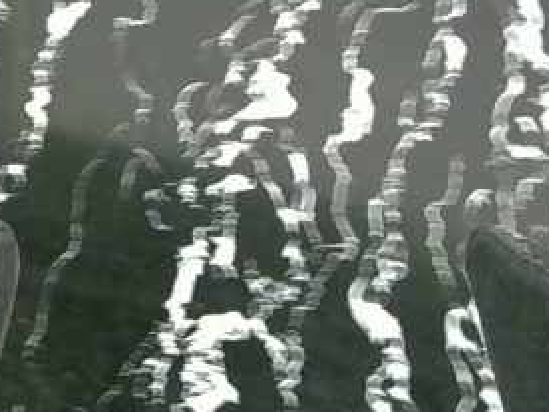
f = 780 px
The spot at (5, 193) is 0 centimeters above the countertop.
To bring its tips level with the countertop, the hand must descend 24 centimeters.
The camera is 37 centimeters above the countertop.
